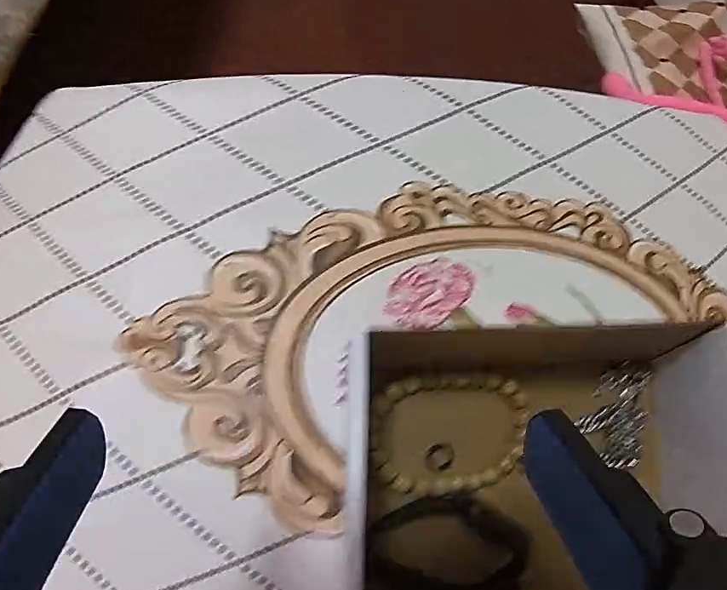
the table near (221, 212) vs the open cardboard box near (703, 433), which is further away
=> table
Does the spot at (230, 346) lie beyond 0.5 m of the camera? (yes/no)
=> no
Could you check which is nearer to the camera, the spot at (254, 15) or the spot at (123, 495)?
=> spot at (123, 495)
From the camera's point of view, which is nearer: the spot at (340, 303) or the spot at (127, 59)?
=> spot at (340, 303)
Could you estimate how far the spot at (656, 272) is from the camera, in metres? Digits only.
=> 0.285
